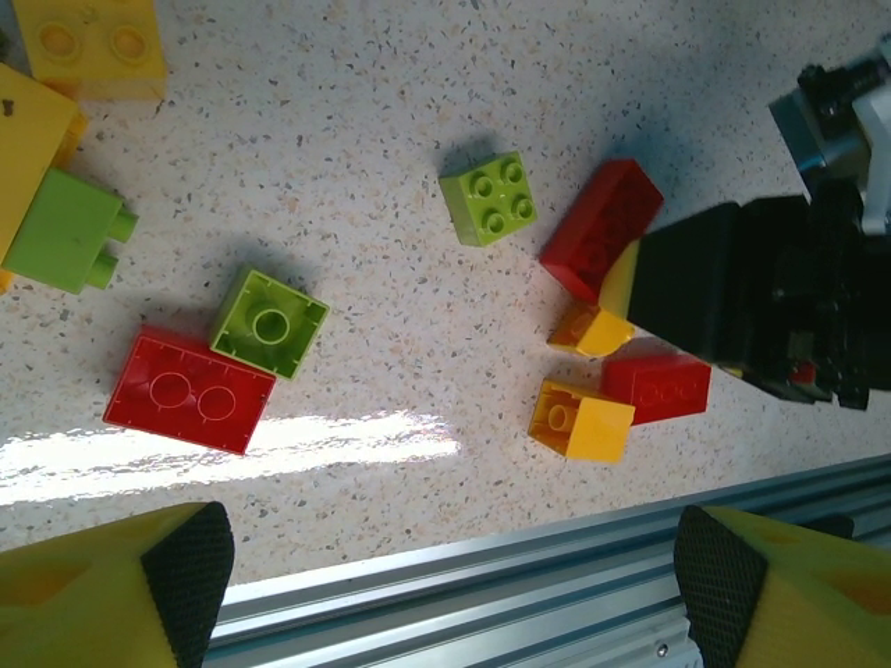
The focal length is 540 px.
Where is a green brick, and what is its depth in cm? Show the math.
Location: (73, 216)
Edges: (49, 285), (95, 186)
Span in pixels = √((95 - 49)² + (285 - 186)²) = 109 px
Actual span ≈ 3.1 cm
Distance from the camera = focal length · actual span / span in pixels = 540 · 3.1 / 109 = 15.4 cm
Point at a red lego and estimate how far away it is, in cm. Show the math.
Location: (181, 390)
Edges: (125, 369), (255, 425)
Span in pixels = √((255 - 125)² + (425 - 369)²) = 142 px
Actual span ≈ 4.7 cm
Distance from the camera = focal length · actual span / span in pixels = 540 · 4.7 / 142 = 17.9 cm
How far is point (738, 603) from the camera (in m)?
0.075
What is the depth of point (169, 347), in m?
0.180
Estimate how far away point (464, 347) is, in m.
0.260
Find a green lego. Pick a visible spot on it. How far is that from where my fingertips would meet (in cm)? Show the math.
Where the fingertips would meet: pixel (452, 532), depth ≈ 9.3 cm
Green lego: pixel (490, 205), depth ≈ 23.0 cm
Ahead = object depth - fingertip depth = 23.0 - 9.3 = 13.7 cm
Right of the fingertips ≈ 1.8 cm
Down from the fingertips ≈ -8.8 cm
Straight-line distance = √(ahead² + right² + down²) = √(13.7² + 1.8² + (-8.8)²) = 16.4 cm
